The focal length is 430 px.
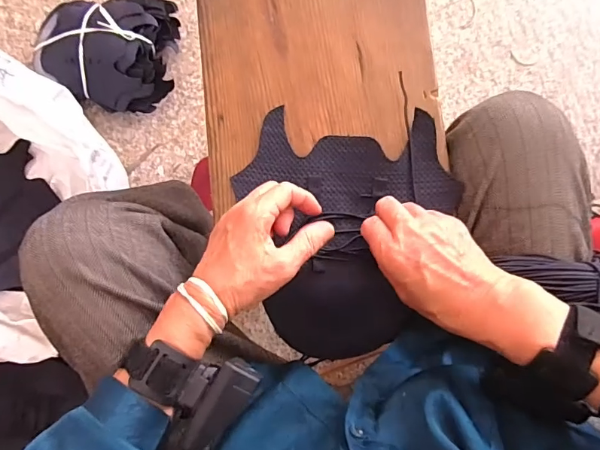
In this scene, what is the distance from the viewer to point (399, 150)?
414mm

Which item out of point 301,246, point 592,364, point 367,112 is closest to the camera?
point 592,364

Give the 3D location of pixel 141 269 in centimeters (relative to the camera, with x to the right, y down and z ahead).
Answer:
(-14.3, 4.1, 38.6)

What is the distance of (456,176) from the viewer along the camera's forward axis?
40.5 cm

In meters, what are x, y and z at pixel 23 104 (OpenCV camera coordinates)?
(-0.348, -0.151, 0.541)

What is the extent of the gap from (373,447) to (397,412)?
0.043 m

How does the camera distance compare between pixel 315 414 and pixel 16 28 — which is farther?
pixel 16 28

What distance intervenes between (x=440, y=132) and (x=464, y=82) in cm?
51.0

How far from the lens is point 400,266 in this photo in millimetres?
328

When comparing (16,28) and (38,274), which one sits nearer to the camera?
(38,274)

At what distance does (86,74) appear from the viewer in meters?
0.792

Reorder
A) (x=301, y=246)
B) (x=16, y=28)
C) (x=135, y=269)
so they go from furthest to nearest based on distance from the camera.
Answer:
(x=16, y=28) → (x=135, y=269) → (x=301, y=246)

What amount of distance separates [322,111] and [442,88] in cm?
51.6

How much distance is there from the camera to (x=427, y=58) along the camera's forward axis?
42.5cm

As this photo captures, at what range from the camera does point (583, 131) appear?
826mm

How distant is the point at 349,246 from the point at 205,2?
0.946 feet

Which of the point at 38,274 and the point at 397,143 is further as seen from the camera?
the point at 397,143

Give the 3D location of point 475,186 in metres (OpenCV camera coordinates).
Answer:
(0.159, -0.034, 0.391)

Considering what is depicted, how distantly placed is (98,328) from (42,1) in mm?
832

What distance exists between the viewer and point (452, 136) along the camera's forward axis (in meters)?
0.418

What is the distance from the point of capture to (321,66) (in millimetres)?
429

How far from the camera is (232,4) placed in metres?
0.438

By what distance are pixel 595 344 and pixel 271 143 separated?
0.303 metres
